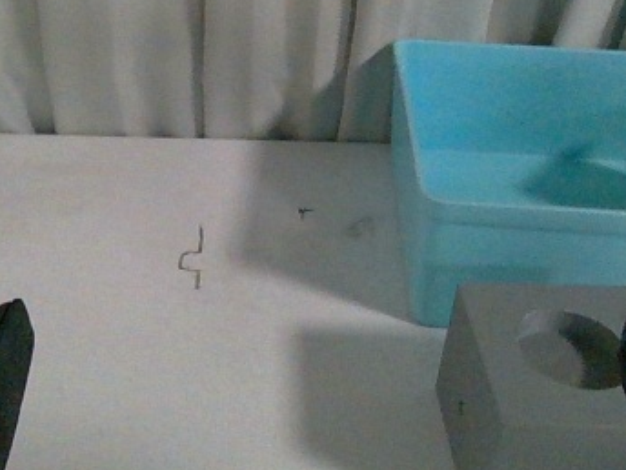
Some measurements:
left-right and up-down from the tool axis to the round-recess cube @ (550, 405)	right: 0.122 m; down: 0.177 m
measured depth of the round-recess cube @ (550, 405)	0.309 m
